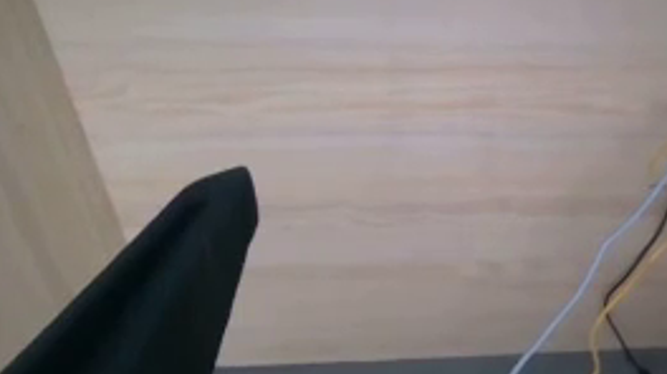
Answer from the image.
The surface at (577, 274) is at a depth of 109 cm.
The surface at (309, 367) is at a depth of 124 cm.
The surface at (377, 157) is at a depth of 97 cm.
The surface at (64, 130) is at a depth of 92 cm.
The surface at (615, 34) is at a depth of 84 cm.
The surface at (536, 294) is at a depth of 112 cm.
